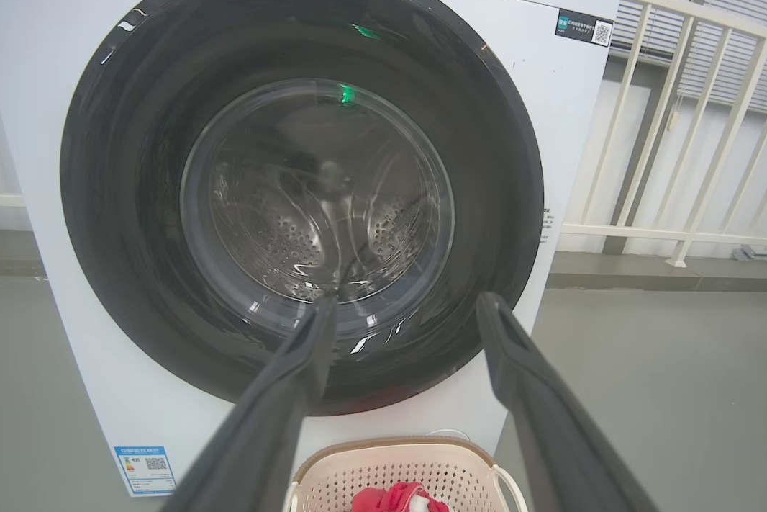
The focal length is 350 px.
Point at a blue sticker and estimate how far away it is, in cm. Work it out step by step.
Location: (142, 459)
Endpoints: (123, 470), (171, 470)
Size in pixels = 171 - 123 = 48 px
True size ~ 6.8 cm
Depth = focal length * true size / size in pixels = 350 * 6.8 / 48 = 49.6 cm
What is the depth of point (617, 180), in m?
1.534
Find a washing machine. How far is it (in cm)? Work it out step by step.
Location: (286, 149)
Endpoints: (38, 245), (555, 245)
Size in pixels = 555 - 38 = 517 px
True size ~ 59.7 cm
Depth = focal length * true size / size in pixels = 350 * 59.7 / 517 = 40.4 cm
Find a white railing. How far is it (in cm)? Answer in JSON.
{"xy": [733, 21], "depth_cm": 120.9}
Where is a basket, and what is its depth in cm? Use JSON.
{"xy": [442, 462], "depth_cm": 53.4}
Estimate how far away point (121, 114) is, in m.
0.298
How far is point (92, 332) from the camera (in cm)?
39.8
